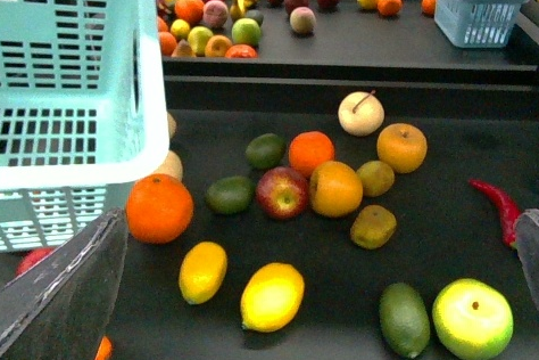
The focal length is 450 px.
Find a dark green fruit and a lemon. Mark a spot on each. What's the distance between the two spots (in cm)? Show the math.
Dark green fruit: at (404, 318), depth ~ 51.0 cm
Lemon: at (272, 296), depth ~ 52.6 cm
Gap across the image ~ 15.1 cm
Depth gap = 52.6 - 51.0 = 1.6 cm
Total distance = sqrt(gap across the image**2 + depth gap**2) = sqrt(15.1**2 + 1.6**2) = 15.2 cm
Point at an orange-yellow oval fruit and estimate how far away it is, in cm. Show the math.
Location: (202, 271)
Edges: (191, 305), (212, 242)
Size in the image = sqrt((212 - 191)**2 + (305 - 242)**2) = 66 px
True size ~ 8.1 cm
Depth = focal length * true size / size in the image = 450 * 8.1 / 66 = 55.2 cm
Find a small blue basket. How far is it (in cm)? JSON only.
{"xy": [480, 5], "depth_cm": 127.0}
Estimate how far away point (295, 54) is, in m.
1.30
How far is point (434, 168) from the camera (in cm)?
81.5
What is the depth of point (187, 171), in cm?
81.0
